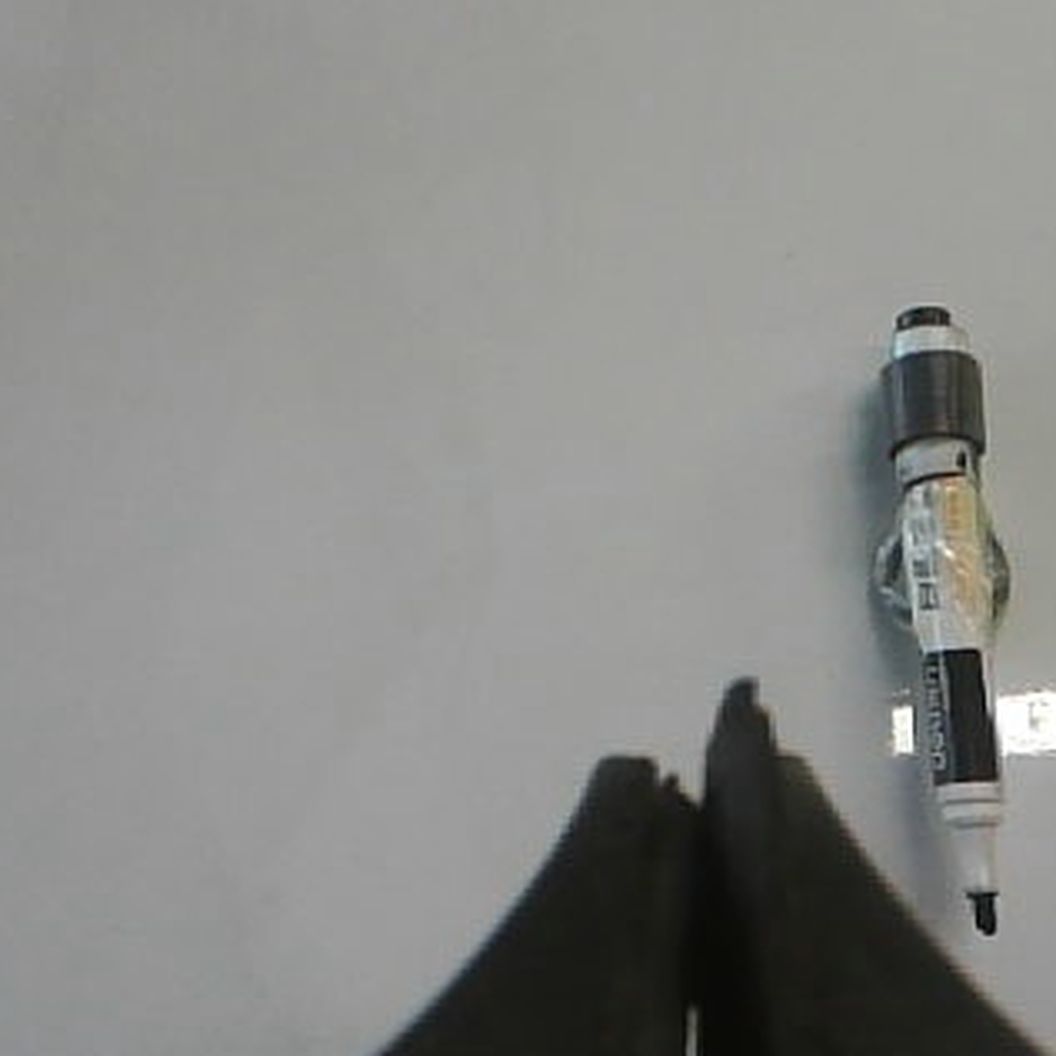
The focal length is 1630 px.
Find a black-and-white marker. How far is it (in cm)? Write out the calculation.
Pixel: (941, 611)
Edge pixels: (942, 308), (942, 817)
Apparent span = 817 - 308 = 509 px
True span ≈ 11.5 cm
Distance from the camera = focal length · true span / apparent span = 1630 · 11.5 / 509 = 36.8 cm
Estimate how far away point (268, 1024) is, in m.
0.370
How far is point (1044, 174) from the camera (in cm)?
40.1
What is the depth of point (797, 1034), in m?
0.082
